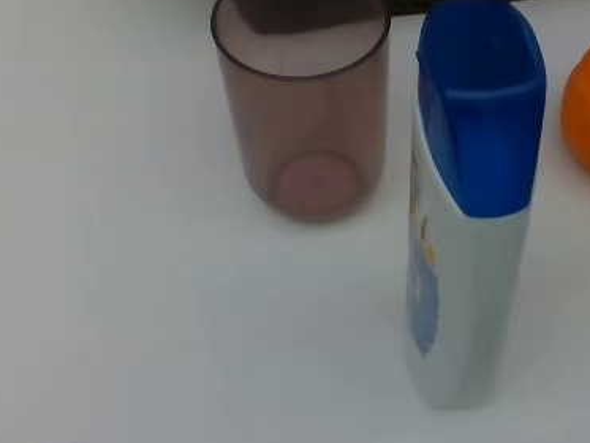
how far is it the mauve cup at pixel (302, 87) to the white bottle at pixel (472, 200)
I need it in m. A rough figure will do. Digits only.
0.11
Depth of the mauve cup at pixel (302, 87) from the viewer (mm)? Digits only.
358
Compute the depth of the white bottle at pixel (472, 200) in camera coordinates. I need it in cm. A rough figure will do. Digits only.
27
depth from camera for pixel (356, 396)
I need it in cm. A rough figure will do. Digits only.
39
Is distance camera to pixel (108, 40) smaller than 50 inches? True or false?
true
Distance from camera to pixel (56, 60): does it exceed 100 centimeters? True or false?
false
